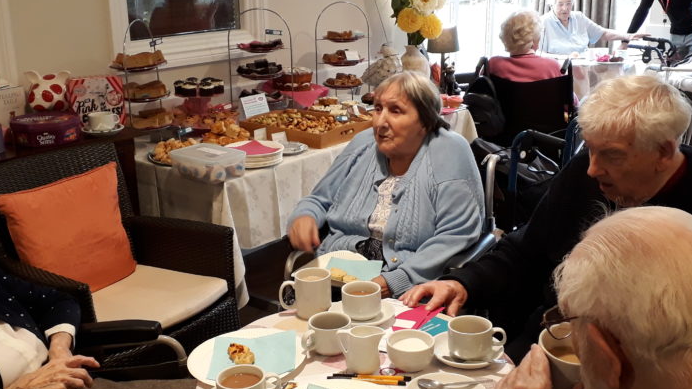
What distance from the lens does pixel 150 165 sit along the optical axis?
3.33 metres

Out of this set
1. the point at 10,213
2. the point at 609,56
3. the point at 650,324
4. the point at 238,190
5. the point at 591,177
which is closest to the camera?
the point at 650,324

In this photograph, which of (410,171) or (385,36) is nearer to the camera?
(410,171)

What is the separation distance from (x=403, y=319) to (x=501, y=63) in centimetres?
297

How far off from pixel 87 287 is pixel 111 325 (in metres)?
0.20

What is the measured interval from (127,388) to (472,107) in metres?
2.83

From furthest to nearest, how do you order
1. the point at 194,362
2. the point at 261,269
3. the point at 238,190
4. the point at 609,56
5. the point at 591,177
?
the point at 609,56, the point at 261,269, the point at 238,190, the point at 591,177, the point at 194,362

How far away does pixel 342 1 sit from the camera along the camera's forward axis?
194 inches

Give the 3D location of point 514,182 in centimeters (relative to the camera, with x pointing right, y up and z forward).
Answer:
(72, 5, 331)

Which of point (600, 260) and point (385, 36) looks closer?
point (600, 260)

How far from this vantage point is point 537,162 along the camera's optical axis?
3608mm

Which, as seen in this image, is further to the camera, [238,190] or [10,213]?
[238,190]

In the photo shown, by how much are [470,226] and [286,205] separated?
1259mm

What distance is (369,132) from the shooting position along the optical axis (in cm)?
270

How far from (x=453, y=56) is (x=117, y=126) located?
13.5ft

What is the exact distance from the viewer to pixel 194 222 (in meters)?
2.72

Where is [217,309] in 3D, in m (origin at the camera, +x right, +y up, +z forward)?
(-0.43, -0.39, 2.60)

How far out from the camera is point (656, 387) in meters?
1.04

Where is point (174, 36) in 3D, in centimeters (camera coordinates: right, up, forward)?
(-88, 81, 399)

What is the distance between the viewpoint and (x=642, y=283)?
1.02 m

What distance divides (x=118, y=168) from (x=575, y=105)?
2610 mm

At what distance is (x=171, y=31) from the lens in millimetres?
3998

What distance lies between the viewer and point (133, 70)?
11.2 ft
